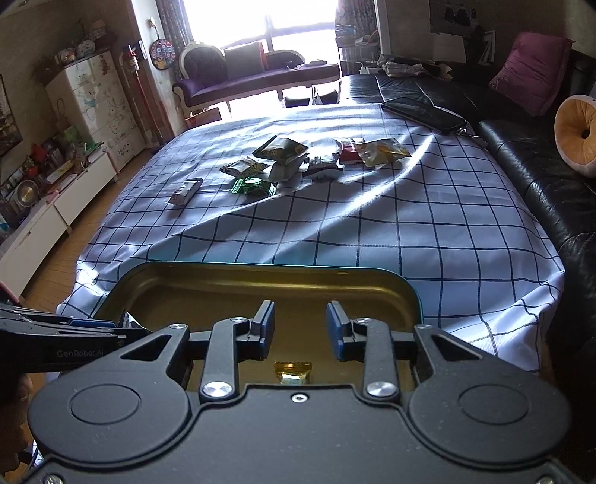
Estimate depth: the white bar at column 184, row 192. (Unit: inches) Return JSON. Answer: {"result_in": 15.2}
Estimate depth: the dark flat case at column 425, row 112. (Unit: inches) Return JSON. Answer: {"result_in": 17.5}
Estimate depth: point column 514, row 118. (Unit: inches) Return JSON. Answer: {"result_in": 39.4}
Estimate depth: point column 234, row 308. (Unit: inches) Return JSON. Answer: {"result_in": 10.2}
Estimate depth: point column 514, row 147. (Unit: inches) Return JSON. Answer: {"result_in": 31.0}
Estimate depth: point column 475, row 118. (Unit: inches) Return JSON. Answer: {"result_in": 42.0}
